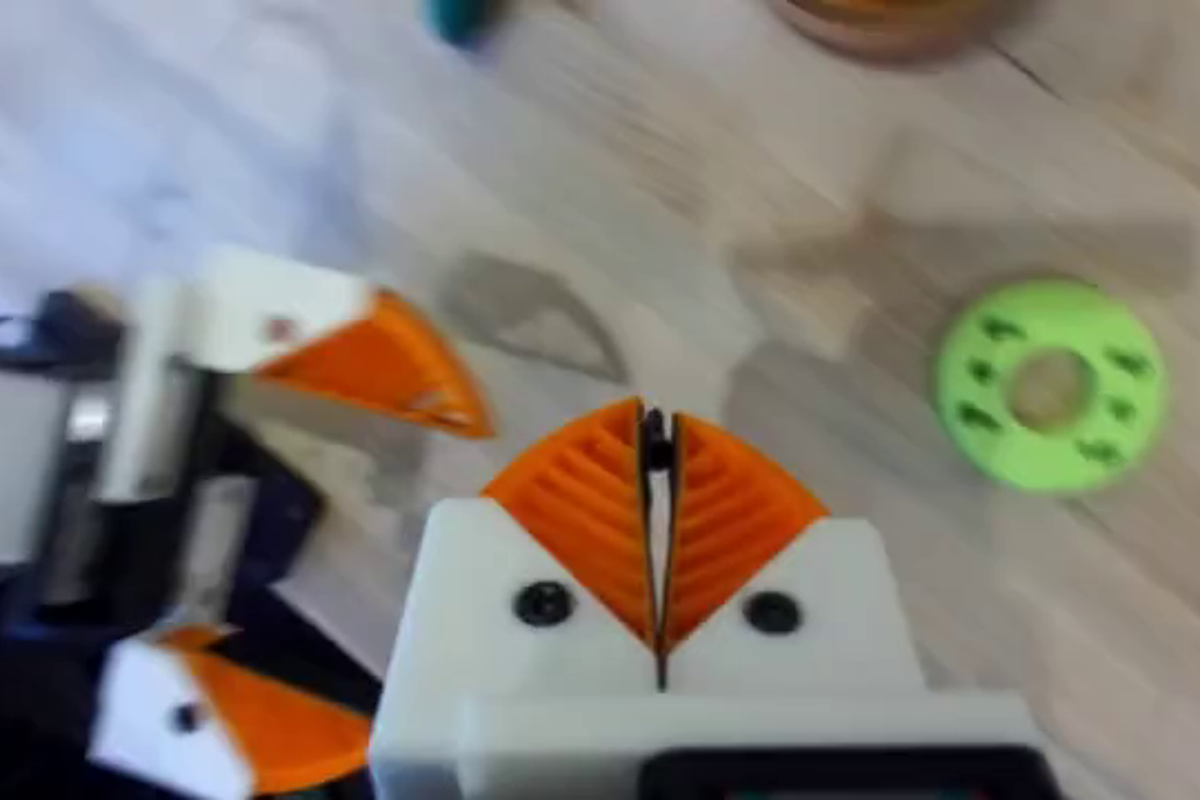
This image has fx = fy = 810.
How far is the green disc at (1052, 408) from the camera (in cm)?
34.9
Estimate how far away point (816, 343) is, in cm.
38.5
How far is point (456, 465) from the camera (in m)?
0.432
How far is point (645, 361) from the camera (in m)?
0.403
